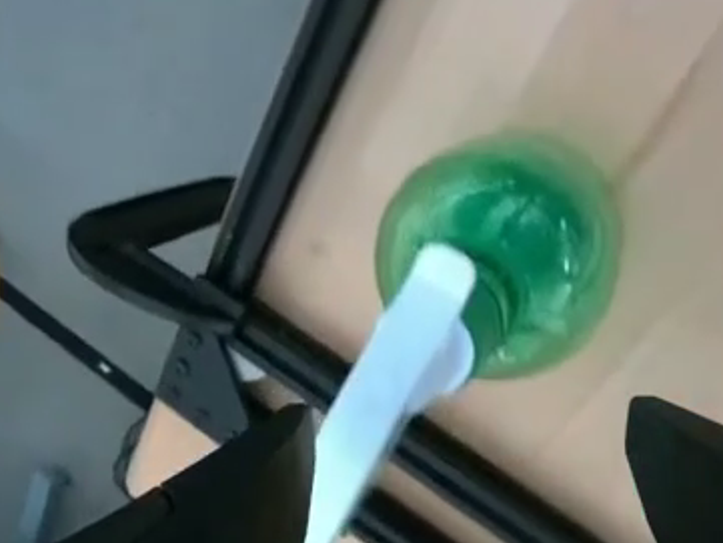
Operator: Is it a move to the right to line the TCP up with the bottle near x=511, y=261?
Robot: yes
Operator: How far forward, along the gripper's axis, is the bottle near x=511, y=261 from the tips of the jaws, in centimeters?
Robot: 9.5 centimeters
